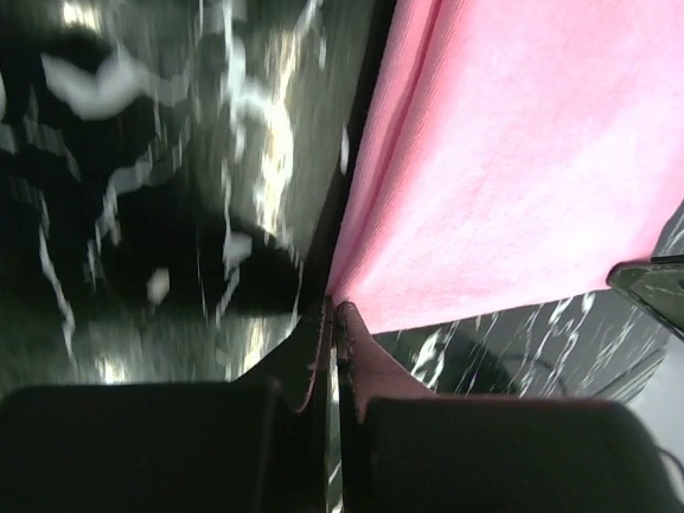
Prompt: the depth at the surface at (224, 280)?
Response: Around 4.9 in

Prompt: Work out which of the surface at (581, 265) and the surface at (493, 218) is closer to the camera.
Response: The surface at (493, 218)

Prompt: Which of the surface at (542, 211) or the surface at (7, 132) is the shorter distance from the camera?
Response: The surface at (7, 132)

Prompt: How far does the camera sit from the surface at (420, 196)?
Response: Around 5.6 in

Prompt: Can you measure the surface at (542, 211) to the surface at (420, 196)?
Response: Around 3.0 in

Prompt: What's the camera's distance to the surface at (515, 364)?
Response: Around 11.9 in

Prompt: Straight-line distance, the surface at (7, 132) to the surface at (493, 218)?
Response: Around 5.9 in

